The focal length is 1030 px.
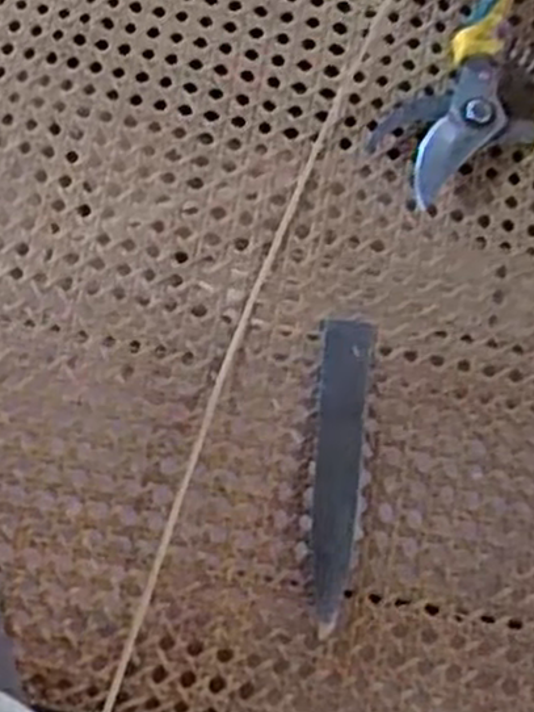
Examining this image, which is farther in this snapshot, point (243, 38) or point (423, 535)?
point (243, 38)

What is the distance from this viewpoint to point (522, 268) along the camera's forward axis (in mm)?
505

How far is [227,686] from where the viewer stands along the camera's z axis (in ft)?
1.491

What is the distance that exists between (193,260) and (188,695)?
0.196 metres

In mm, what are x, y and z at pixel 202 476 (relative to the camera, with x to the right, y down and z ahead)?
(-29, 54, 474)

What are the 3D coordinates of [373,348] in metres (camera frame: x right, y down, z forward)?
(0.050, -0.004, 0.488)

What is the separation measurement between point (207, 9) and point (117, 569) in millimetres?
283

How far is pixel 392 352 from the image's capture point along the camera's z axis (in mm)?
488

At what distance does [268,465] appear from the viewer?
0.476 metres

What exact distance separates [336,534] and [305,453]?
0.038 m

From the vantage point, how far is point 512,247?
0.505 m

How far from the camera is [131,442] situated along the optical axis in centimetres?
47.5

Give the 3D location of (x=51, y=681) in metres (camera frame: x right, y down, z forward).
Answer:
(-0.092, 0.139, 0.451)

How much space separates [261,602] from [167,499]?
0.202 feet

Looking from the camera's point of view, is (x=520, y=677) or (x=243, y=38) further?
(x=243, y=38)

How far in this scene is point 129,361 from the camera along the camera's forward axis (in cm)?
48.5

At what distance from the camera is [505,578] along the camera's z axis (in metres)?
0.469

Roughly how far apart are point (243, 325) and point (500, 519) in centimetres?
14.8

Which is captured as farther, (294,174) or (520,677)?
(294,174)

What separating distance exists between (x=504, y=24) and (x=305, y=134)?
4.49 inches

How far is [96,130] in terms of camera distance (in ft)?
1.668
